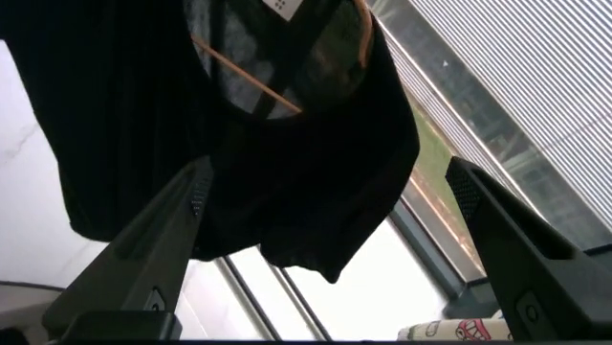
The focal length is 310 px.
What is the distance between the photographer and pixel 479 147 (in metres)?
1.163

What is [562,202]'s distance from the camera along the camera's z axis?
1.046 meters

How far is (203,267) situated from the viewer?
1.020 m

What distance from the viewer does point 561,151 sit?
0.984 meters

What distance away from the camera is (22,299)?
546 millimetres

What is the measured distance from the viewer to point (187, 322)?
92.2cm
